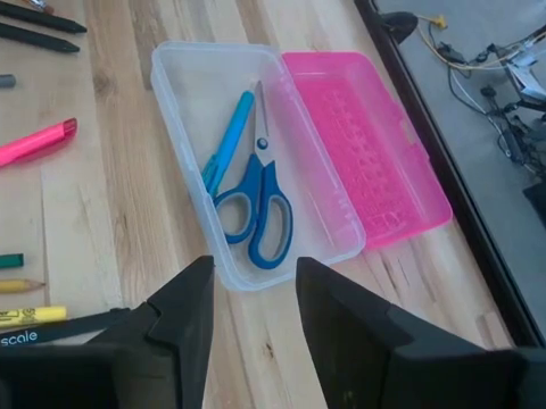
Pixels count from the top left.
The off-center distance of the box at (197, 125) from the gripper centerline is 1.3 inches to the left.
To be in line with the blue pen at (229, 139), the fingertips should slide 0.2 inches to the left.
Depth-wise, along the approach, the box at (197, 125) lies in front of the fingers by 9.4 inches.
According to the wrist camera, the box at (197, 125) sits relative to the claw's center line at 0.3 inches up.
